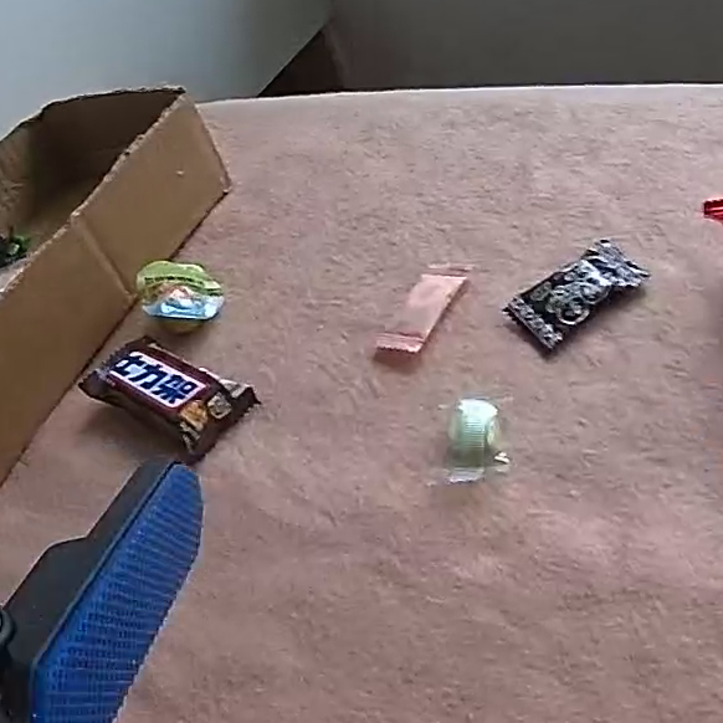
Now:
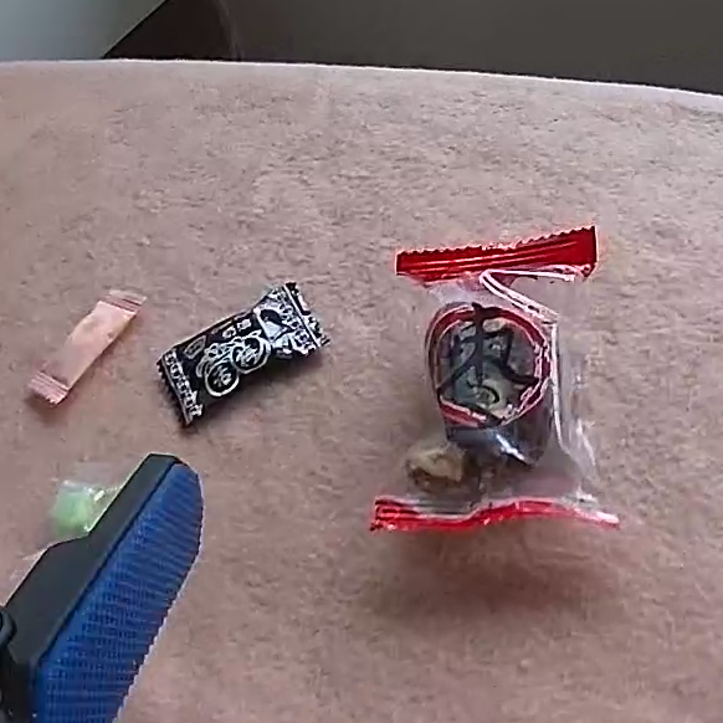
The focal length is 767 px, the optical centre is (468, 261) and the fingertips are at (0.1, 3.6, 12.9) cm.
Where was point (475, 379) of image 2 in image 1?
out of view
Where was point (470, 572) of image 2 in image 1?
out of view
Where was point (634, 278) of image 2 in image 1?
out of view
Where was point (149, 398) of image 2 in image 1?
[501, 338]
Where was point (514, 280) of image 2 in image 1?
out of view
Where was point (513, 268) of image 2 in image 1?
out of view
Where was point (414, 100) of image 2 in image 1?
[642, 106]
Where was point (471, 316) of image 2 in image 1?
out of view
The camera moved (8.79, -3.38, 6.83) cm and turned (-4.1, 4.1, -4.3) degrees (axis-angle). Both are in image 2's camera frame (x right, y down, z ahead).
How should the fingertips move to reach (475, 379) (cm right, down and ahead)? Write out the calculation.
Same point in image 1: out of view, so can't triangulate
Depth ≈ 17.4 cm
Right of the camera = (x - centre x) * depth / focal length = (475 - 468) * 17.4 / 767 = 0.2 cm
Down from the camera = (y - centre y) * depth / focal length = (379 - 261) * 17.4 / 767 = 2.7 cm
From the fingertips = (right, down, depth) - fingertips = (0.2, 2.7, 17.4) - (0.1, 3.6, 12.9) = (0.1, -0.9, 4.5) cm
Would closing now pinch that exact spot? no
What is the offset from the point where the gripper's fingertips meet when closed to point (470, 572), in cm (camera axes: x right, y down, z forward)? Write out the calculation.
Same point in image 1: out of view, so can't triangulate
Depth ≈ 16.7 cm
Right of the camera ≈ 0.0 cm
Down from the camera ≈ 7.2 cm
From the fingertips = (right, down, depth) - fingertips = (0.0, 7.2, 16.7) - (0.1, 3.6, 12.9) = (-0.1, 3.6, 3.8) cm
Would closing now pinch that exact spot? no
